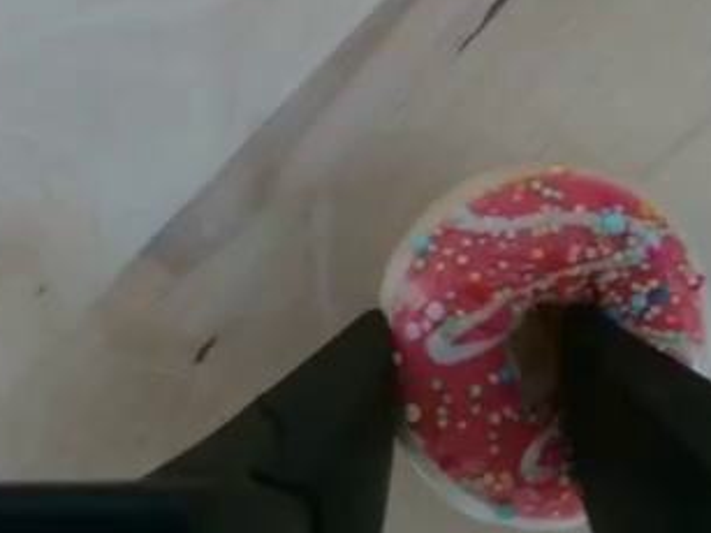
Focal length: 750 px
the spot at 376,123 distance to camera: 4 in.
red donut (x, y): 547,337
